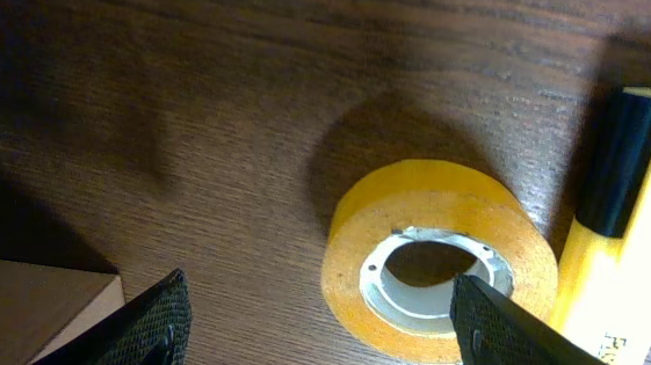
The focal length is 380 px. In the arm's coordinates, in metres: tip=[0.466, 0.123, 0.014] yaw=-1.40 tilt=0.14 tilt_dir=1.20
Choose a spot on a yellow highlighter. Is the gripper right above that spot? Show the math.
Yellow highlighter: pixel (627, 261)
Spot straight below the gripper: (325, 281)
Error right in the picture ≈ 0.072 m
Error up in the picture ≈ 0.012 m
Picture right, in the arm's axes = (cos(yaw), sin(yaw)) = (cos(-1.40), sin(-1.40)) = (0.170, -0.985)
Picture up, in the arm's axes = (-sin(yaw), cos(yaw)) = (0.985, 0.170)
Move = error right · picture right + error up · picture up = 0.072 · (0.170, -0.985) + 0.012 · (0.985, 0.170) = (0.024, -0.069) m
Target = tip + move = (0.466, 0.123) + (0.024, -0.069) = (0.490, 0.054) m
Length of the move = √(0.024² + (-0.069)²) = 0.073 m
Lined up (within 0.02 m)? 0.073 ≥ 0.02, so no
